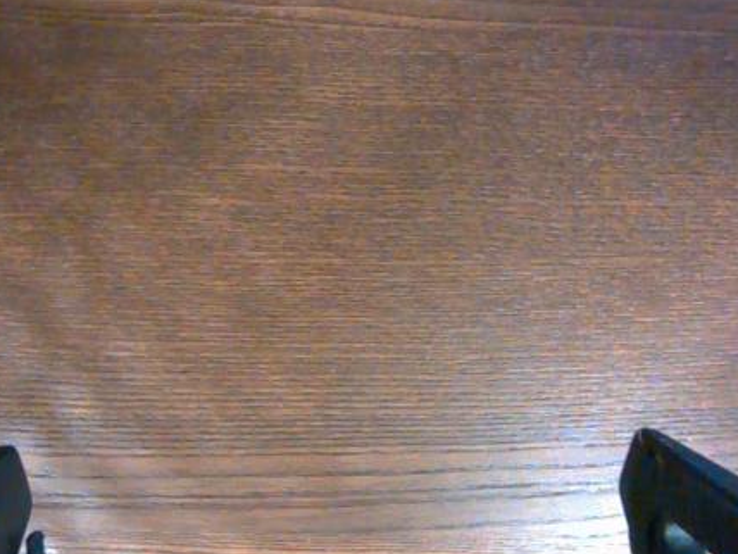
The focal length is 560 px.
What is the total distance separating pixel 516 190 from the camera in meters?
0.189

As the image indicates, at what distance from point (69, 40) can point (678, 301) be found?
21.8cm

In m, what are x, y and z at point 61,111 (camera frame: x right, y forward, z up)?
(-0.100, 0.172, 0.054)

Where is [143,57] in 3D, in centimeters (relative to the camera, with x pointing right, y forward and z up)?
(-7.2, 17.3, 7.1)

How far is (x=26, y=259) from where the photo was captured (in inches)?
6.94

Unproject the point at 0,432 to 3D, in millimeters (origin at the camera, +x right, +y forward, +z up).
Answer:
(-128, 181, -54)

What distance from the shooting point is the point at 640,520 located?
0.084 m

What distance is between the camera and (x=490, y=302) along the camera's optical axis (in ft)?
0.631

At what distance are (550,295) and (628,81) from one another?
0.073 metres

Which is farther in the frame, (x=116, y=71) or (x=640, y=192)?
(x=640, y=192)

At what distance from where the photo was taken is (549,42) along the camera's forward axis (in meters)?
0.185

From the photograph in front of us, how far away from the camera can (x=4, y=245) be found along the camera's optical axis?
0.575ft

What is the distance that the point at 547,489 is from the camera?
20.1 centimetres

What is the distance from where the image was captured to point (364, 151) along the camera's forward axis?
183 mm

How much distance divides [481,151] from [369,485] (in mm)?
119

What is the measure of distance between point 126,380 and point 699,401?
0.644 feet

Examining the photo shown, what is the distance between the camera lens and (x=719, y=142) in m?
0.193

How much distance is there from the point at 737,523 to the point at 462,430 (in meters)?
0.129

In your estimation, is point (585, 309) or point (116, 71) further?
point (585, 309)

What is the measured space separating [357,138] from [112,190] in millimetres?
82
